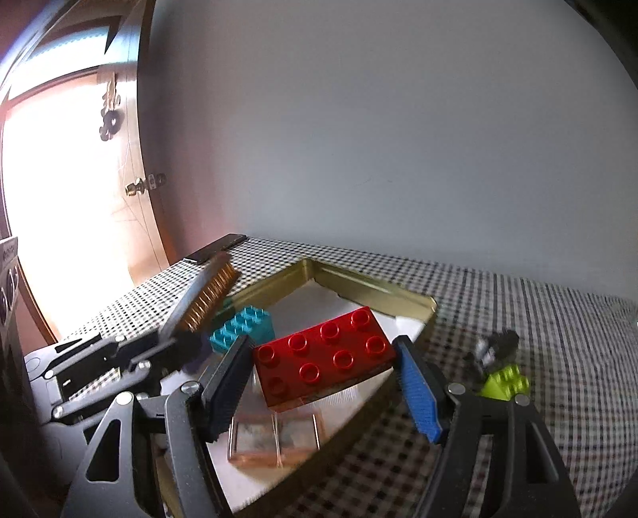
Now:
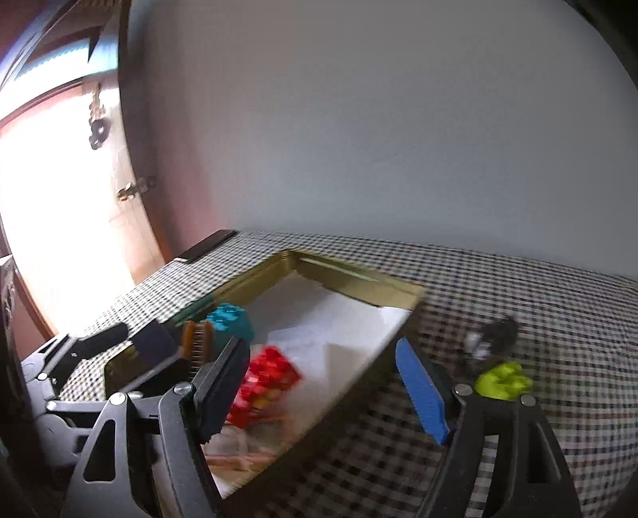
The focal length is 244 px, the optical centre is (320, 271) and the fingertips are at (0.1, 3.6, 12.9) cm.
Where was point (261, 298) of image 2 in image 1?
[280, 303]
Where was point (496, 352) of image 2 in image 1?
[499, 357]
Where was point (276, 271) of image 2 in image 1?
[295, 279]
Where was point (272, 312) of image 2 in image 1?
[291, 318]
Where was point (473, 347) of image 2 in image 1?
[481, 353]
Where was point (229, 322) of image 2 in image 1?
[253, 324]
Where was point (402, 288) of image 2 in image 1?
[416, 301]
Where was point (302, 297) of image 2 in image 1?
[319, 305]
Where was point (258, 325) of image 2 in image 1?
[278, 329]
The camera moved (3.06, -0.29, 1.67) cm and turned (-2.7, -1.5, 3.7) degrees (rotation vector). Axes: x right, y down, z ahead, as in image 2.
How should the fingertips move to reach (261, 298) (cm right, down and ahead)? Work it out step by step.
Match in image 1: (280, 303)
Lens distortion: small
With the camera's turn undone = (280, 303) rotated by (2.7, 1.5, -3.7) degrees = (288, 294)
Shift in x = 288 - 261 = 27 px
Pixels from centre = 288 - 320 = -32 px
Depth = (focal length × move right - pixels from centre × move ahead) / shift = (244 × 3.06 - (-32) × 1.67) / 27 = (746.64 - (-53.44)) / 27 = 800.08 / 27 = 29.6 cm
Right of the camera = (x - centre x) × depth / focal length = (261 - 320) × 29.6 / 244 = -7.2 cm
Down from the camera = (y - centre y) × depth / focal length = (298 - 271) × 29.6 / 244 = 3.3 cm
From the fingertips = (right, down, depth) - fingertips = (-7.2, 3.3, 29.6) - (0.1, 3.6, 12.9) = (-7.3, -0.3, 16.7) cm
Between the fingers? no
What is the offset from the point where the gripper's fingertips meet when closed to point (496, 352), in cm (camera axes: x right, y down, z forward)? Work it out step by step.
Match in image 1: (499, 357)
Lens distortion: too large to triangulate
Estimated depth ≈ 13.7 cm
Right of the camera ≈ 12.8 cm
Down from the camera ≈ 5.9 cm
From the fingertips = (right, down, depth) - fingertips = (12.8, 5.9, 13.7) - (0.1, 3.6, 12.9) = (12.7, 2.3, 0.8) cm
Between the fingers? no
